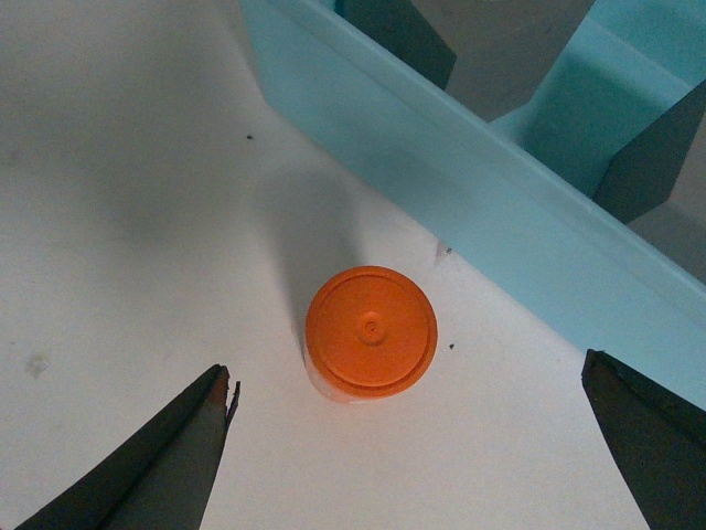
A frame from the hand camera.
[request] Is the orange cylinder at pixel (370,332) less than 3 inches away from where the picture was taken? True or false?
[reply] False
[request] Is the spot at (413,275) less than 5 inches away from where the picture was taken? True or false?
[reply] False
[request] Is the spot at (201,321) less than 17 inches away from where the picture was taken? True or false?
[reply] True
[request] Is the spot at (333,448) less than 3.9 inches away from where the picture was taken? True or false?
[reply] False
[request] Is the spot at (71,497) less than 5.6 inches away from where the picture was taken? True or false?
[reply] True
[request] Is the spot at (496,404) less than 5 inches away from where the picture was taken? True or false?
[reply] False
